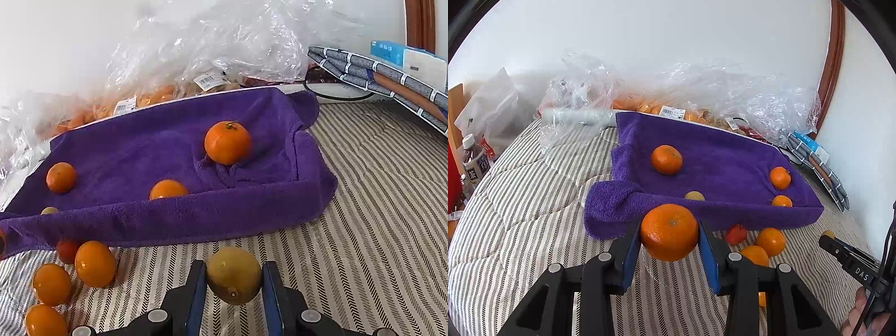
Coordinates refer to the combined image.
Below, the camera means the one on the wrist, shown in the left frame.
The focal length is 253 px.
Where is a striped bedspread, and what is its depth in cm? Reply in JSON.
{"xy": [412, 253], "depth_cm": 14.0}
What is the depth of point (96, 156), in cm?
31.1
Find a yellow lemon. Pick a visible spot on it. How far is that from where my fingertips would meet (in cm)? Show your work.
Where the fingertips would meet: pixel (236, 273), depth ≈ 12.9 cm
Yellow lemon: pixel (234, 280), depth ≈ 10.6 cm
Ahead = object depth - fingertip depth = 10.6 - 12.9 = -2.3 cm
Right of the fingertips ≈ -0.1 cm
Down from the fingertips ≈ -0.4 cm
Straight-line distance = √(ahead² + right² + down²) = √((-2.3)² + (-0.1)² + (-0.4)²) = 2.3 cm
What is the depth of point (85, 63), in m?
0.404
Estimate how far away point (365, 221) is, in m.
0.169
